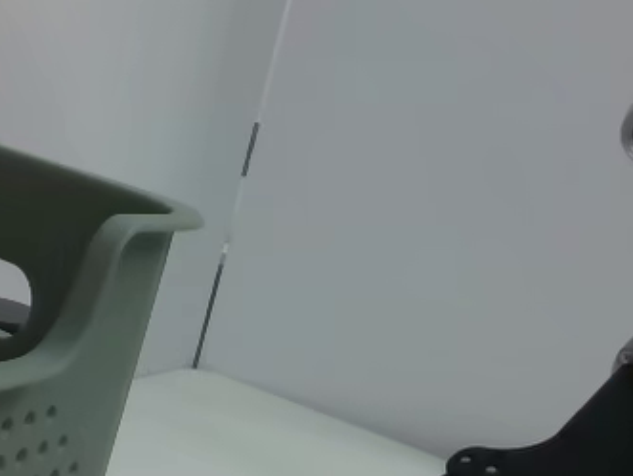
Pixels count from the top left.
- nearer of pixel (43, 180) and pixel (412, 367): Pixel (43, 180).
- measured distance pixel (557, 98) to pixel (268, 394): 305 mm.
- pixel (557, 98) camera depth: 863 mm.
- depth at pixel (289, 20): 923 mm.
